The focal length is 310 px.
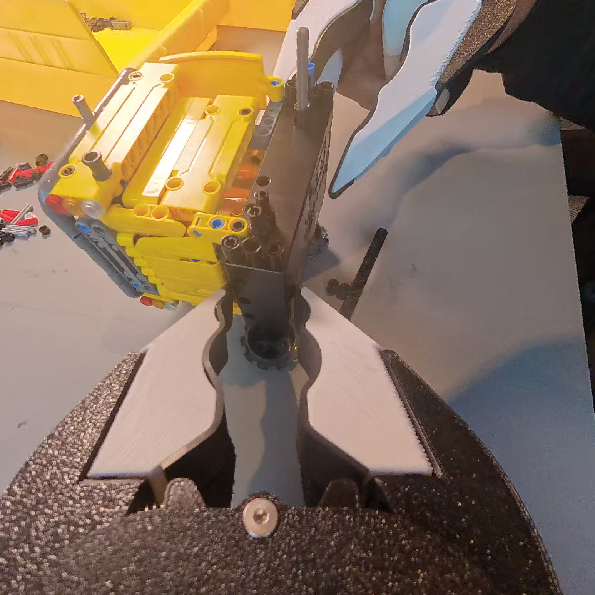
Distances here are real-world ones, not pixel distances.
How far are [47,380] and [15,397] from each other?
0.068ft

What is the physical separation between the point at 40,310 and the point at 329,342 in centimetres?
22.5

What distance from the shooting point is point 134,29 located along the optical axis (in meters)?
0.420

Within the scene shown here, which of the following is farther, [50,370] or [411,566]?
[50,370]

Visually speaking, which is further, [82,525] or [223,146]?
[223,146]

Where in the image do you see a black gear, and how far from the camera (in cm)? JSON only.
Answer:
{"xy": [268, 347], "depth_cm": 16.5}

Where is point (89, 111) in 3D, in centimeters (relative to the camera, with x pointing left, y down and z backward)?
(9.0, -7.9, -13.2)

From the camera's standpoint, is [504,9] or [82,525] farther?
[504,9]

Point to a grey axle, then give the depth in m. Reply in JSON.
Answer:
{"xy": [302, 67], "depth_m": 0.134}

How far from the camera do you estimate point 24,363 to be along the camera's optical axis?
18.9 cm

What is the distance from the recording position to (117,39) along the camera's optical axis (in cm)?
40.5

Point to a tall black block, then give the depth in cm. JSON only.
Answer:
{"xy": [304, 175], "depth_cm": 13.3}

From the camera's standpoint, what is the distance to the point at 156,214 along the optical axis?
120 millimetres

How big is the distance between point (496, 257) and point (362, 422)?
8.45 inches

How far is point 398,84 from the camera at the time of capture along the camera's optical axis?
0.539 ft

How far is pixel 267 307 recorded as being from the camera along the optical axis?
135 millimetres

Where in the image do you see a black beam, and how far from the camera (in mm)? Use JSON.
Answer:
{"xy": [364, 271], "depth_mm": 217}

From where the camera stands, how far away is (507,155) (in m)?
0.293

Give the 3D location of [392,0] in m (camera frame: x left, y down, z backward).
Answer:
(-0.050, -0.161, -0.190)

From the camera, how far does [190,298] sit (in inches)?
6.22

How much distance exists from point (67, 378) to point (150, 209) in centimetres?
14.2
